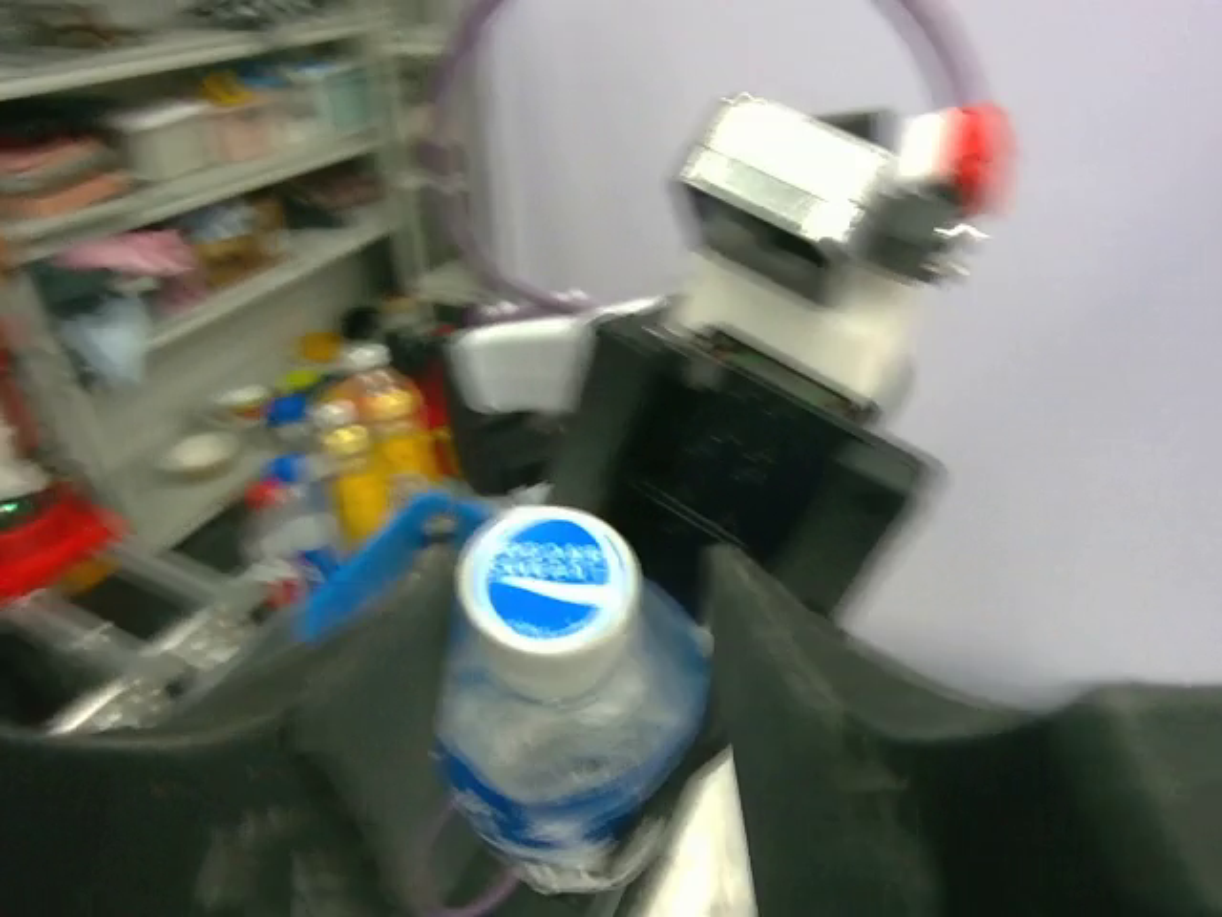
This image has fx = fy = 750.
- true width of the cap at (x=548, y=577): 3.1 cm.
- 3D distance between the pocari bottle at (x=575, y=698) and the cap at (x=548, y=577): 2.7 cm.
